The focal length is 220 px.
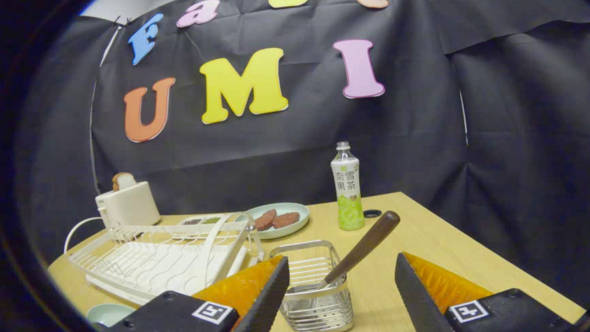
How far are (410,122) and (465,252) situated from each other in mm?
645

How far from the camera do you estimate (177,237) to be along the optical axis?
0.50 m

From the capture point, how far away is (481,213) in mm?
608

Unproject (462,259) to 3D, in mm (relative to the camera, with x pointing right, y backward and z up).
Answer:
(258, -241, -175)

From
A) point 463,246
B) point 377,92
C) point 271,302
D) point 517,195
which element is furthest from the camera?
point 377,92

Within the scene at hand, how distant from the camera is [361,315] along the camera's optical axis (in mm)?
190

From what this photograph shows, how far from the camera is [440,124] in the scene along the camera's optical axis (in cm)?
71.3

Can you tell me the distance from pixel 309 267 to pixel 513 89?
0.85 metres

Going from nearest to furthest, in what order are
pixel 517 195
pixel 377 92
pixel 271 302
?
pixel 271 302 → pixel 517 195 → pixel 377 92

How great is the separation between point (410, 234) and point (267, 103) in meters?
0.70

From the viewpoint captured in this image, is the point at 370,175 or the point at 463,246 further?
the point at 370,175

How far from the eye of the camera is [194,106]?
0.81 metres

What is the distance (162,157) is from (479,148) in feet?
4.27

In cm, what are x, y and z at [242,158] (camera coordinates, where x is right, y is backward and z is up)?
(-20.5, -82.3, 3.1)

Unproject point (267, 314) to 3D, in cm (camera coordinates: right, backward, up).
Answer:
(-2.1, -9.0, -8.9)

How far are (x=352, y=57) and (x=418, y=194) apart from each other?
702 mm

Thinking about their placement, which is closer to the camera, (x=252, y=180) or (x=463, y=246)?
(x=463, y=246)

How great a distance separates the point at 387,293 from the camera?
0.727 ft

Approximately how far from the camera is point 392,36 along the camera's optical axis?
2.331ft

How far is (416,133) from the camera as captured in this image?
2.464ft

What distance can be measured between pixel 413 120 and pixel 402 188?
0.32 m

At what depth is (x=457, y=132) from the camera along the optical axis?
0.69 metres

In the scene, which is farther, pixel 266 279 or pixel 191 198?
pixel 191 198
